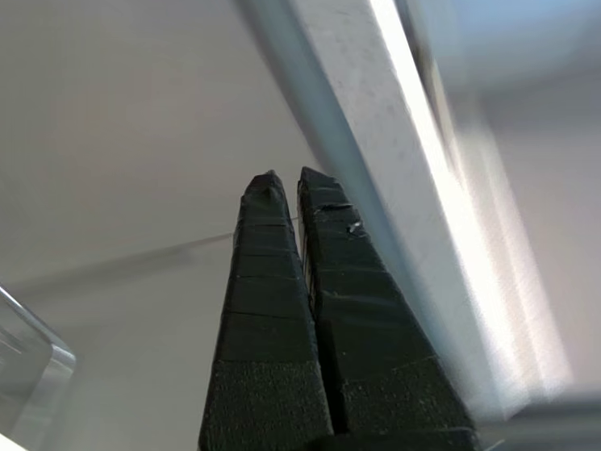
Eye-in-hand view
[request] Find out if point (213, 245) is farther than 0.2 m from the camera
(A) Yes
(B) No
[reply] (A)
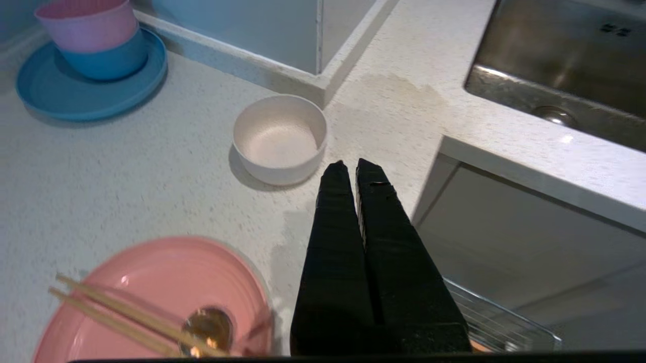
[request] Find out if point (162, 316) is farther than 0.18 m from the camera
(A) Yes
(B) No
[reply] (A)
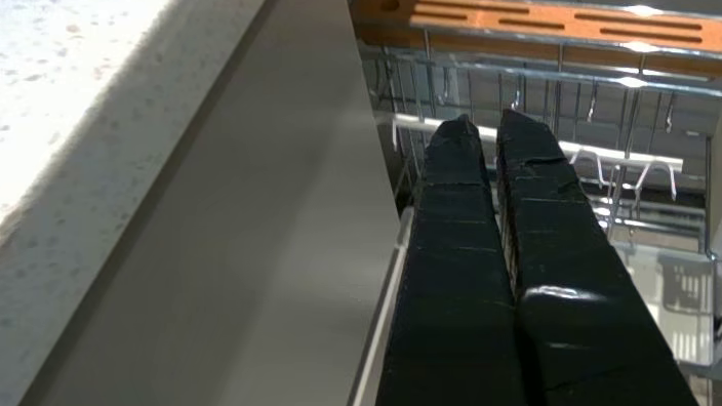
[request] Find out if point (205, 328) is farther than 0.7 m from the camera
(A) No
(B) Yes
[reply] (A)
